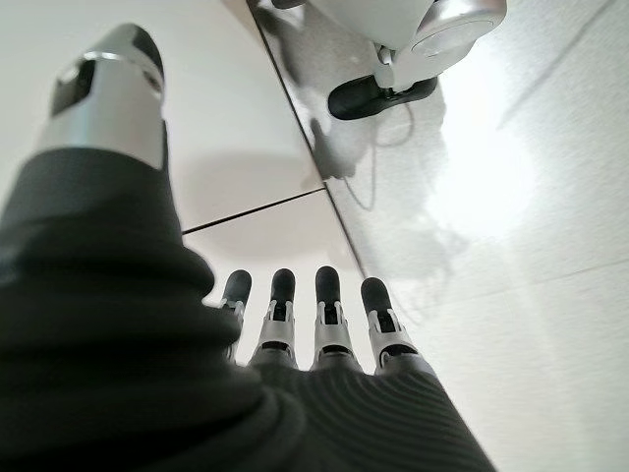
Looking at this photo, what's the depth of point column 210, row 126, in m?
Somewhere near 0.313 m.
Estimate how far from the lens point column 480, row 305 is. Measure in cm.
It's about 57.2 cm away.
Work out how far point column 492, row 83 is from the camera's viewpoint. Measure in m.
Point column 492, row 83 sits about 0.501 m away.
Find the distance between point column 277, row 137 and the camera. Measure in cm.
That's 45.1 cm.
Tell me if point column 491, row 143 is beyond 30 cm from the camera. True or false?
true
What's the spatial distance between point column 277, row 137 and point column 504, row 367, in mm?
My estimate is 579 mm.
